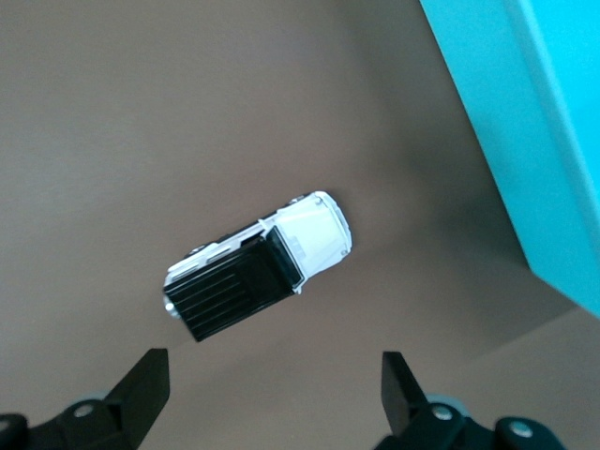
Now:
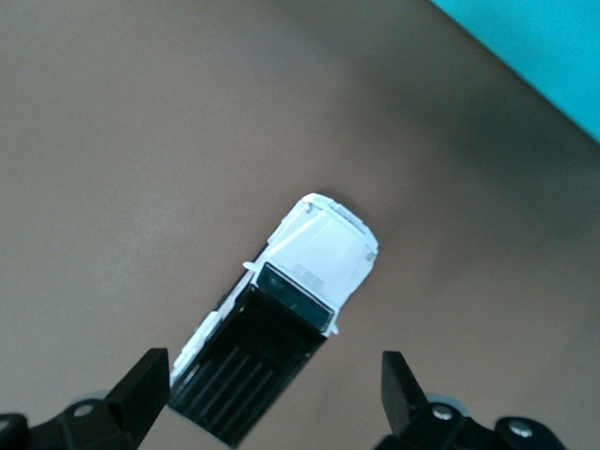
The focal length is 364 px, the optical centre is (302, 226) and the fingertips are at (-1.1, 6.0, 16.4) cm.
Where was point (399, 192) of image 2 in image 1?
[381, 217]
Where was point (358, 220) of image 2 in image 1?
[346, 224]
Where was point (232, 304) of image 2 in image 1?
[238, 244]
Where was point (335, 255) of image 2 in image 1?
[321, 241]
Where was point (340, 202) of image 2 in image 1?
[339, 206]
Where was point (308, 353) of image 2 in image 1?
[278, 298]
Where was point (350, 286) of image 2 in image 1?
[321, 266]
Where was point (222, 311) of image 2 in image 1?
[227, 245]
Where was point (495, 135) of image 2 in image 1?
[462, 209]
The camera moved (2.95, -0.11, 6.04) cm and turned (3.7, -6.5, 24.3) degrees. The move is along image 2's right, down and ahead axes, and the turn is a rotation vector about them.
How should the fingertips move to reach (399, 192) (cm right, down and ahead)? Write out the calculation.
Match in image 1: (381, 217)
Lens distortion: small
With the camera's turn undone = (381, 217) rotated by (-3.7, 6.5, -24.3) degrees = (418, 198)
Disparity in x = 418 − 399 = 19 px
Pixels from centre = 418 − 302 = 116 px
Depth = (focal length × move right − pixels from centre × move ahead) / disparity = (364 × 2.95 − 116 × 6.04) / 19 = (1073.8 − 700.64) / 19 = 373.16 / 19 = 19.6 cm
Right of the camera = (x − centre x) × depth / focal length = (399 − 302) × 19.6 / 364 = 5.2 cm
Down from the camera = (y − centre y) × depth / focal length = (192 − 226) × 19.6 / 364 = -1.8 cm
From the fingertips = (right, down, depth) − fingertips = (5.2, -1.8, 19.6) − (-1.1, 6.0, 16.4) = (6.3, -7.8, 3.2) cm
If I closed now, would that point be between the fingertips? no
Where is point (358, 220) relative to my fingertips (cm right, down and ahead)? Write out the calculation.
Match in image 1: (346, 224)
Lens distortion: small
With the camera's turn undone = (346, 224) rotated by (-3.7, 6.5, -24.3) degrees = (388, 220)
Disparity in x = 388 − 358 = 30 px
Pixels from centre = 388 − 302 = 86 px
Depth = (focal length × move right − pixels from centre × move ahead) / disparity = (364 × 2.95 − 86 × 6.04) / 30 = (1073.8 − 519.44) / 30 = 554.36 / 30 = 18.5 cm
Right of the camera = (x − centre x) × depth / focal length = (358 − 302) × 18.5 / 364 = 2.8 cm
Down from the camera = (y − centre y) × depth / focal length = (220 − 226) × 18.5 / 364 = -0.3 cm
From the fingertips = (right, down, depth) − fingertips = (2.8, -0.3, 18.5) − (-1.1, 6.0, 16.4) = (3.9, -6.3, 2.1) cm
If I closed now, would that point be between the fingertips? no
